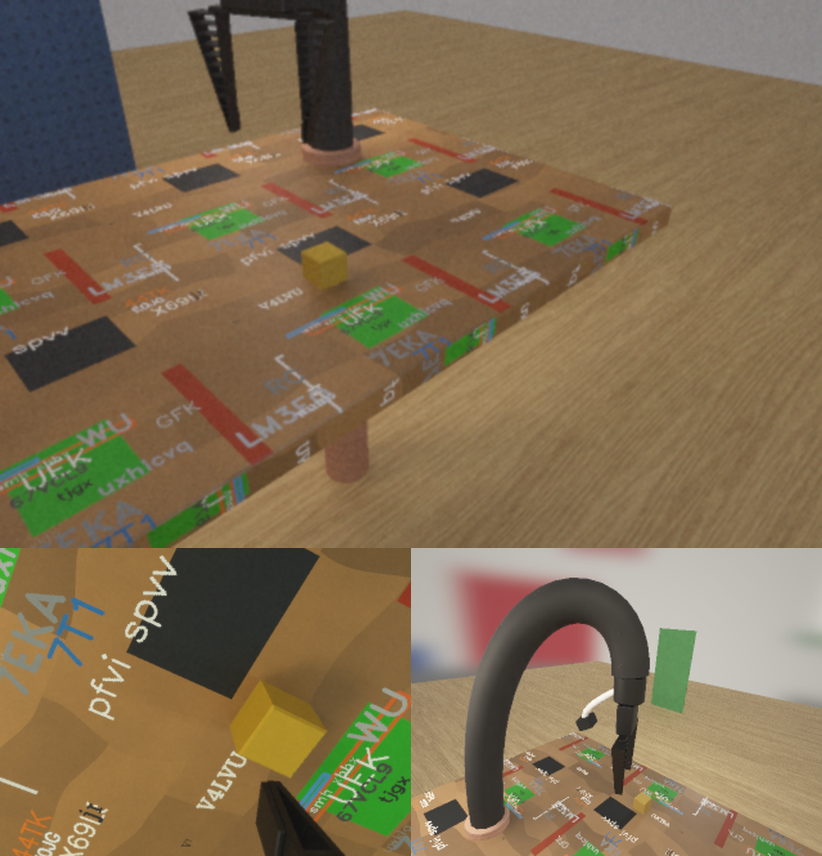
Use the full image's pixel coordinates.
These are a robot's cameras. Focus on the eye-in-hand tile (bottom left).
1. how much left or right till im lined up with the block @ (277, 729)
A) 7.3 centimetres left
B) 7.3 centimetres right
B
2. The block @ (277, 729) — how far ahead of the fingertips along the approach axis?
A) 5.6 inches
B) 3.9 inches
B
